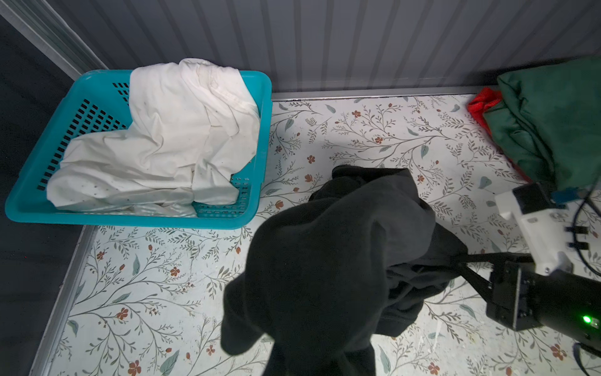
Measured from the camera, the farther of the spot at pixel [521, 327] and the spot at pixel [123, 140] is the spot at pixel [123, 140].
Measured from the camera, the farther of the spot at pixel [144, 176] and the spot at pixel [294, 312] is the spot at pixel [144, 176].
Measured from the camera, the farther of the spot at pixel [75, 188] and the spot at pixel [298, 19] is the spot at pixel [298, 19].
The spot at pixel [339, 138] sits 0.440 meters from the camera.
